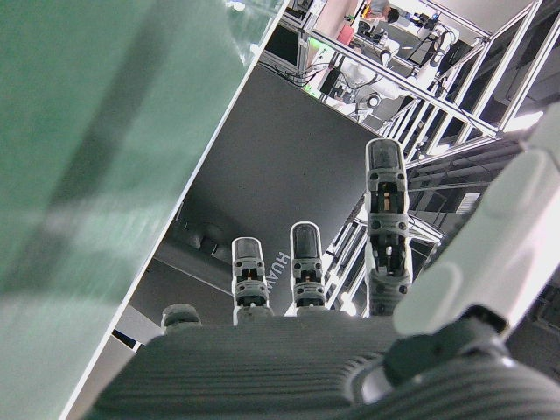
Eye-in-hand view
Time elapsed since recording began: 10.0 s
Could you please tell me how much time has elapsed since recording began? The time elapsed since recording began is 10.0 s.
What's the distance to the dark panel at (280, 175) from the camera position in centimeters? About 54.8 centimeters.
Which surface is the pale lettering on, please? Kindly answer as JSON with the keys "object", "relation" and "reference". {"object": "pale lettering", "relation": "on", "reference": "dark grey panel"}
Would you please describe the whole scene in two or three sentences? A robotic hand with grey and black jointed fingers reaches up from the bottom of a tilted view, its fingers extended. A smooth green surface fills the left side, with a dark grey panel bearing pale lettering beside it. Metal railings, cables and white robotic equipment are visible in the background.
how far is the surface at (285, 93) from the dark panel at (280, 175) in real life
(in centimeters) About 10.7 centimeters.
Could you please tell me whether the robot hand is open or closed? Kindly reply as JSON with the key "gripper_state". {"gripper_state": "open"}
